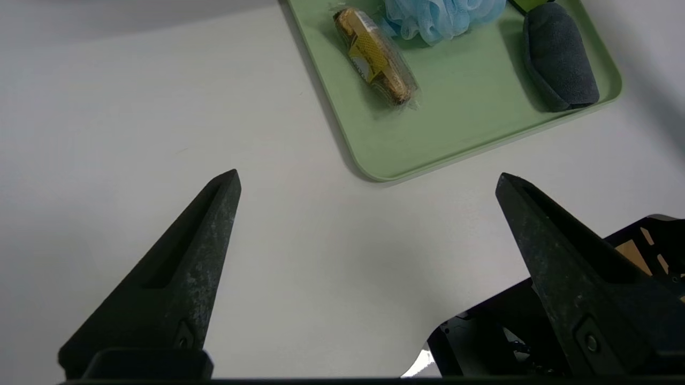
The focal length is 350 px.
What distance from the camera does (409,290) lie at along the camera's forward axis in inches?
12.79

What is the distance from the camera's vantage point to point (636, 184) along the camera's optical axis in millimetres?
413

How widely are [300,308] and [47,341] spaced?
0.626ft

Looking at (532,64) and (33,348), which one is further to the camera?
(532,64)

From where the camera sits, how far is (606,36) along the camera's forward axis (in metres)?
0.466

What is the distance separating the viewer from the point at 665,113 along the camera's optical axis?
45.2 cm

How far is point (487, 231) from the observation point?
14.04 inches

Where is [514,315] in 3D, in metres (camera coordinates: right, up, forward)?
(0.172, -0.120, 0.341)

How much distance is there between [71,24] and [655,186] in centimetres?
66.1

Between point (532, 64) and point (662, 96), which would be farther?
point (662, 96)

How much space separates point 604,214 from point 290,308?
0.368 meters

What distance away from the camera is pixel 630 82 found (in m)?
0.453

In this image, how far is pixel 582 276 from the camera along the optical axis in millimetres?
77

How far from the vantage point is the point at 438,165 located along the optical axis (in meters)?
0.363

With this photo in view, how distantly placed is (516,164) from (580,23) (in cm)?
24.3

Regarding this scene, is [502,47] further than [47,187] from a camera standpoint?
Yes

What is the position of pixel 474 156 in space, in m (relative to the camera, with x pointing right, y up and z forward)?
(0.144, 0.041, 0.375)

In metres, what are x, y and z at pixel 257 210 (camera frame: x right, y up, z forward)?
(-0.076, -0.015, 0.313)

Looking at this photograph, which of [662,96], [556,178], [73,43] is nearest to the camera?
[73,43]

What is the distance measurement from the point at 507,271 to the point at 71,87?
1.470ft

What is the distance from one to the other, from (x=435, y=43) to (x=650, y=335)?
15.23 inches

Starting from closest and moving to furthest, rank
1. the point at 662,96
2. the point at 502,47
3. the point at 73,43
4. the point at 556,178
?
1. the point at 73,43
2. the point at 556,178
3. the point at 502,47
4. the point at 662,96

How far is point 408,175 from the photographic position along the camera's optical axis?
1.120ft
